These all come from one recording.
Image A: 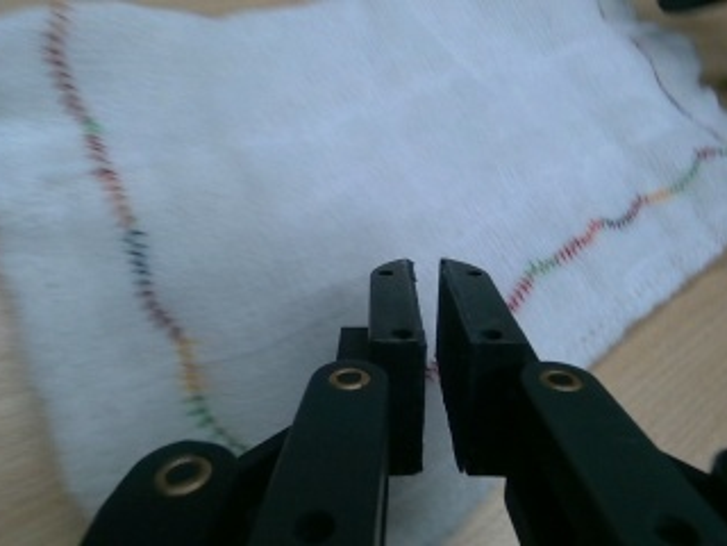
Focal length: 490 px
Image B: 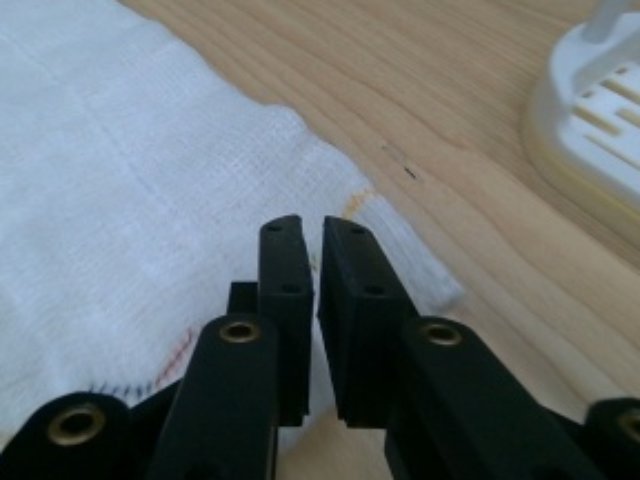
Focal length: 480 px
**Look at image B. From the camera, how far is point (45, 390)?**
About 0.112 meters from the camera.

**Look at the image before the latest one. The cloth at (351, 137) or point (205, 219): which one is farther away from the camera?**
The cloth at (351, 137) is more distant.

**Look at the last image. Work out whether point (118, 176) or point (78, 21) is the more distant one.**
point (78, 21)

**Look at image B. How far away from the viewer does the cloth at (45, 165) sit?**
I'd estimate 0.150 meters.

